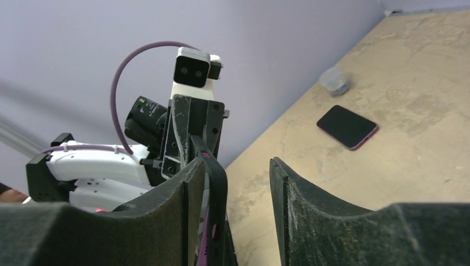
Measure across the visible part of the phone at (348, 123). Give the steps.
Actual span ≈ 7.1 cm
Edge pixels: (337, 139), (356, 113)
Apparent span = √((356 - 337)² + (139 - 113)²) = 32 px
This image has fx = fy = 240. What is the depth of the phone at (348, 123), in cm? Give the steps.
Distance = focal length · actual span / apparent span = 240 · 7.1 / 32 = 53.2 cm
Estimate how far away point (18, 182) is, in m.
0.816
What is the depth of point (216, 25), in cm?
66.1
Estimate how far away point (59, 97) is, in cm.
66.5
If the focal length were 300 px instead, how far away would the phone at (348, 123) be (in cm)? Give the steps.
Distance = focal length · actual span / apparent span = 300 · 7.1 / 32 = 66.6 cm
